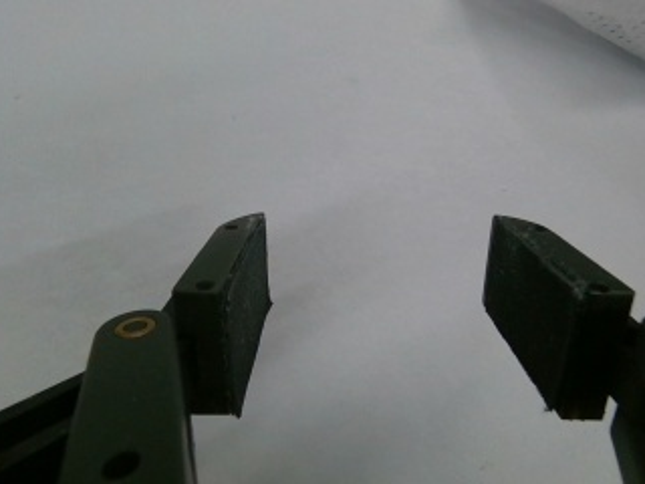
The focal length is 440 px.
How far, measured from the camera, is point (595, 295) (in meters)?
0.068

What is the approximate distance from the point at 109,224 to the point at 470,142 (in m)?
0.150

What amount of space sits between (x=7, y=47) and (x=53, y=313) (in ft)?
0.321

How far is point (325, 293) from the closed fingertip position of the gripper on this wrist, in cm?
4.5

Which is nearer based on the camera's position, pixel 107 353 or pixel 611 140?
pixel 107 353

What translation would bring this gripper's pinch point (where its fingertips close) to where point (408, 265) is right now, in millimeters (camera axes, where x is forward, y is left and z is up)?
(52, -19, -7)

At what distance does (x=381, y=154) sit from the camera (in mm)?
180

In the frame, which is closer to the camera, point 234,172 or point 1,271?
point 1,271

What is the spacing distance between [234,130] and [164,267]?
0.192 feet

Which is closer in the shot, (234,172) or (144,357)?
(144,357)

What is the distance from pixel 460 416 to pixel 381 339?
0.124 ft

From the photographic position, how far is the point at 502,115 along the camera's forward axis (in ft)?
0.682

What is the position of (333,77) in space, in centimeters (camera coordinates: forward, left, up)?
(18.8, -0.5, 7.1)

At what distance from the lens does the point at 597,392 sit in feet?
0.242

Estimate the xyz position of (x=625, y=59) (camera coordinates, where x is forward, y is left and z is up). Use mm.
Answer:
(260, -185, 112)

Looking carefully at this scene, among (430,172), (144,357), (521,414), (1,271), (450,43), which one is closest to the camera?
(144,357)

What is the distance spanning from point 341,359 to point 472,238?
0.243ft

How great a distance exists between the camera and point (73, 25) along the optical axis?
0.538ft

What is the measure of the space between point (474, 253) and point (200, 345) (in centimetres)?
12.8

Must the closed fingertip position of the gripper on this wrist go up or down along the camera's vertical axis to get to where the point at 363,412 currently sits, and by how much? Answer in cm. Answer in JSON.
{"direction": "down", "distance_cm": 5.3}

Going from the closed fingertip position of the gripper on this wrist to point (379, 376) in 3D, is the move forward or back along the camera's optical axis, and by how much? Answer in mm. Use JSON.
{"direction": "forward", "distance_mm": 34}

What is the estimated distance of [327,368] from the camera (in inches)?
5.61

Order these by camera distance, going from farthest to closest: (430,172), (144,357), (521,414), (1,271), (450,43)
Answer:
(450,43)
(430,172)
(521,414)
(1,271)
(144,357)

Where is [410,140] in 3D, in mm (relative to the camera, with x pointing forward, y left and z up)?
(186, -38, 44)

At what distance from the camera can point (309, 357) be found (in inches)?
5.60

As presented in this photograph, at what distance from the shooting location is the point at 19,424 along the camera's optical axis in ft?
0.206

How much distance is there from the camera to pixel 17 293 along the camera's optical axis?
0.128 meters
